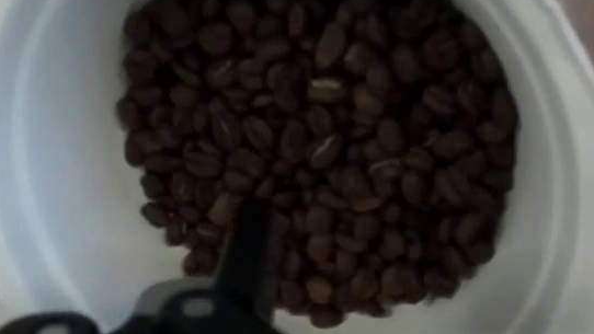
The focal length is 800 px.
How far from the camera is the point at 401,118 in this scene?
18.8cm

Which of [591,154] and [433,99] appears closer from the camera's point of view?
[591,154]

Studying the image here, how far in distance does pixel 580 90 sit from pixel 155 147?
0.355 feet

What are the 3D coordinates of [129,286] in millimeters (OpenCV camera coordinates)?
(-44, 31, 216)

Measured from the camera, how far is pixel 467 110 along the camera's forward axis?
182 millimetres

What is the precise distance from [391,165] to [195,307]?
0.282 ft

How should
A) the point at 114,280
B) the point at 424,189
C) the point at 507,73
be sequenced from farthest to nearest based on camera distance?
the point at 114,280
the point at 424,189
the point at 507,73

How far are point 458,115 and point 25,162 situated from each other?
3.97 inches

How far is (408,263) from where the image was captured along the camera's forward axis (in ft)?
0.673

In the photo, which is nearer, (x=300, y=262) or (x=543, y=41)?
(x=543, y=41)

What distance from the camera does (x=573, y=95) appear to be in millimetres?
145

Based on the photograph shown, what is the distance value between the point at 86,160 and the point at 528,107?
0.109 m

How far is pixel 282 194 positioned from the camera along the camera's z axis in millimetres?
203

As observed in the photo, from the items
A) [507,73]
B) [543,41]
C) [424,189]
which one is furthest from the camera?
[424,189]

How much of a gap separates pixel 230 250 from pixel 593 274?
0.239 feet

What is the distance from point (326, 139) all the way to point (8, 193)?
0.074 metres

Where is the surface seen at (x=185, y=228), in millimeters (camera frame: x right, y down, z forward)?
(-29, 16, 215)

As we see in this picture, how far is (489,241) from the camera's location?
0.643 ft

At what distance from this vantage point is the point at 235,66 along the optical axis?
0.623ft

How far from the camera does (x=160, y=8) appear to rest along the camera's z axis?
18.8 centimetres

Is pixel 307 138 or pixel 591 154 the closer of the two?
pixel 591 154

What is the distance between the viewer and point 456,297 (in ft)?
0.671

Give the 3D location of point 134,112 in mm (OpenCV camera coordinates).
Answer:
(-41, -14, 206)
